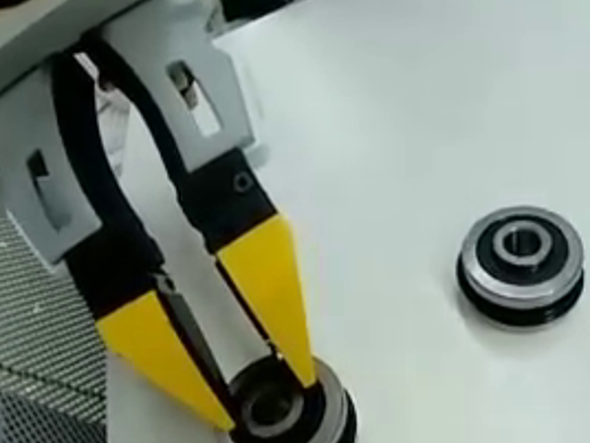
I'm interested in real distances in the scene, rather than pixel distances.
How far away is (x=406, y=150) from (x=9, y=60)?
0.606 ft

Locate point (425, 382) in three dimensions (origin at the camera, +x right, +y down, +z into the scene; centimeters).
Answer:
(4.1, 5.0, 13.6)

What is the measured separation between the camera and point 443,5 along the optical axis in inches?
15.02

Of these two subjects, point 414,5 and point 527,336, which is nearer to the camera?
point 527,336

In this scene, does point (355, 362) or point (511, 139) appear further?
point (511, 139)

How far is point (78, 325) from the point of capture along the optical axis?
219 mm

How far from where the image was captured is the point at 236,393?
0.14m

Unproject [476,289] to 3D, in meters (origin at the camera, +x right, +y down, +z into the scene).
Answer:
(0.057, 0.021, 0.138)

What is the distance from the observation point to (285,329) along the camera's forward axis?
125 mm

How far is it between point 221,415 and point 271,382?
19 mm

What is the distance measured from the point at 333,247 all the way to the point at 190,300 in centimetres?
6.9

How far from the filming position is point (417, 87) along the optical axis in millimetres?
276

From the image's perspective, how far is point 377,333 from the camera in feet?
0.51

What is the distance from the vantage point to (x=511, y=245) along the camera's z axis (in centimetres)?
14.1

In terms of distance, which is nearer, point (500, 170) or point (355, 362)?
point (355, 362)

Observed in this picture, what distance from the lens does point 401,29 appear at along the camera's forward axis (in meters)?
0.36

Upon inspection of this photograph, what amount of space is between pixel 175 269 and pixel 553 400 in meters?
0.18
